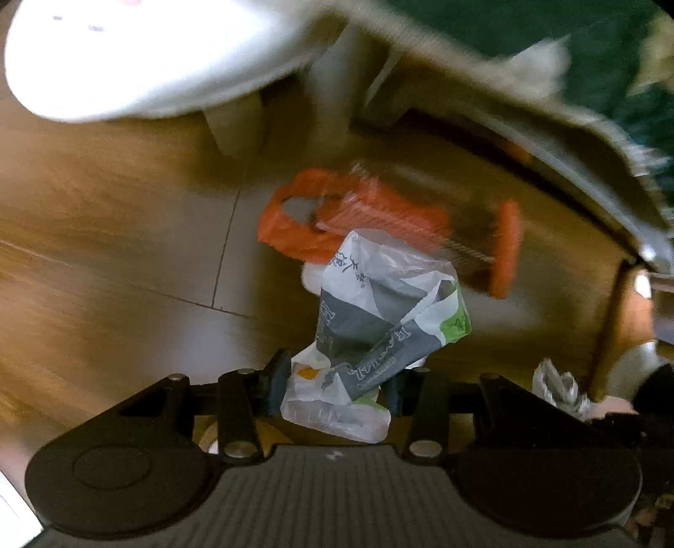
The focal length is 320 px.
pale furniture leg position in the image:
<236, 122>
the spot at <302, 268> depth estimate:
30.6 cm
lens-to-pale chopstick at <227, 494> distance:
not visible
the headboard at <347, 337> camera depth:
no headboard visible
